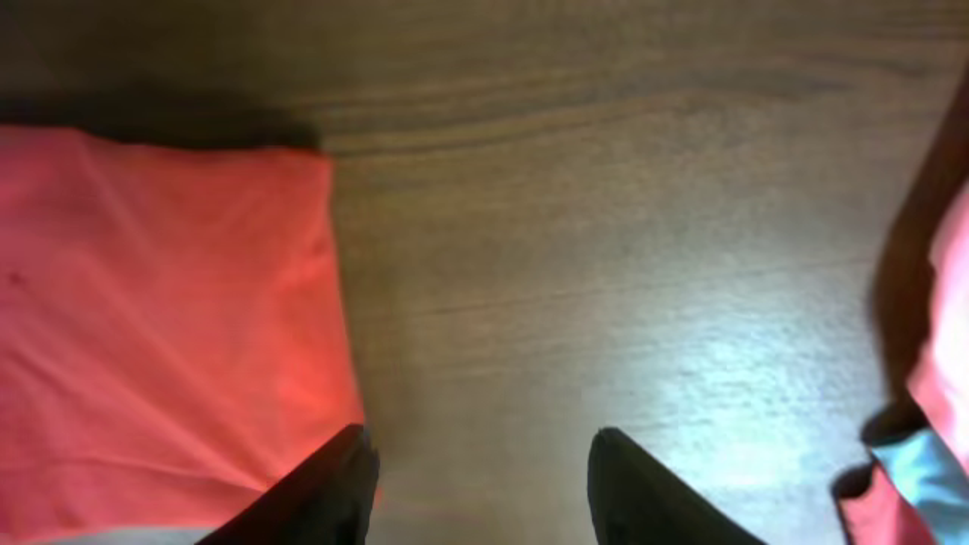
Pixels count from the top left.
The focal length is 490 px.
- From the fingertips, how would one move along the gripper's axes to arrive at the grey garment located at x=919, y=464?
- 20 cm to the right, 11 cm down and 10 cm forward
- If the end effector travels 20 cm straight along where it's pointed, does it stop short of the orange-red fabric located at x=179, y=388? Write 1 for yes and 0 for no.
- 0
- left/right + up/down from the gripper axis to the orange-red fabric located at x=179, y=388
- 13 cm to the left and 6 cm down
